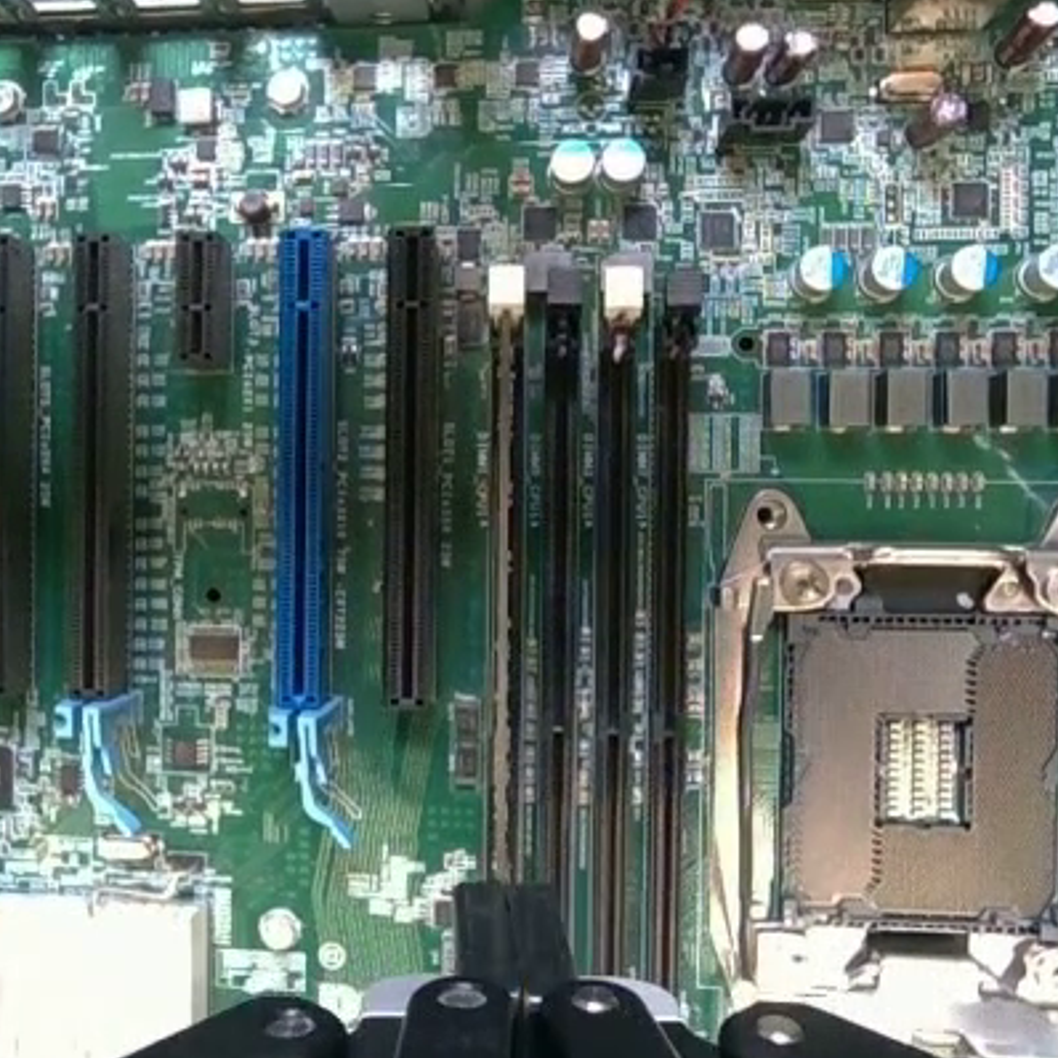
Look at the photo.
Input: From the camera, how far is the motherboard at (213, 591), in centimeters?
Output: ~20.8 cm.
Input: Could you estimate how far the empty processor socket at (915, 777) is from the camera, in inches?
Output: ~7.7 in.
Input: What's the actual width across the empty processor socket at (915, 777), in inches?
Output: ~1.9 in.
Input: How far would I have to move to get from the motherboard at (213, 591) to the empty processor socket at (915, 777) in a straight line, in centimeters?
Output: ~13.8 cm.
